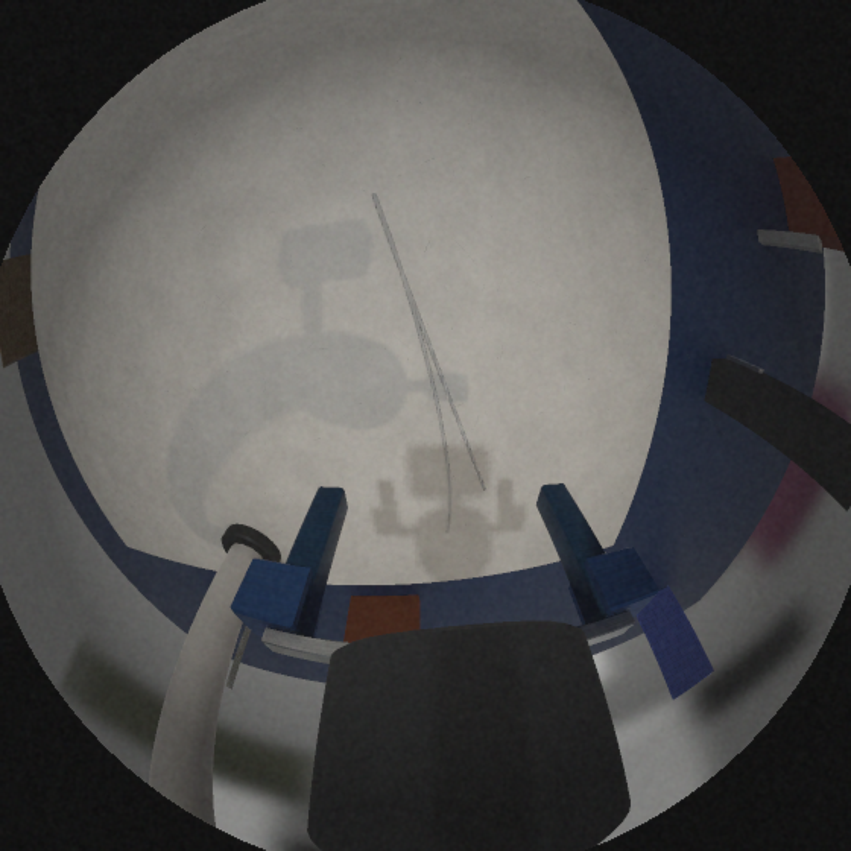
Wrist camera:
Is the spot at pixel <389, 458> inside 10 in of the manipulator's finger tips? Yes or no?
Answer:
Yes.
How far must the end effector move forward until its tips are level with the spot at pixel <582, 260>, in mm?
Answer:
122 mm.
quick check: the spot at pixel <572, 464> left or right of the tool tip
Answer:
Right.
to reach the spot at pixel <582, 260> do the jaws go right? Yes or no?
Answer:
Yes.
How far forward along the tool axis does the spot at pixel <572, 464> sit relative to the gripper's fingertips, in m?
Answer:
0.121 m.
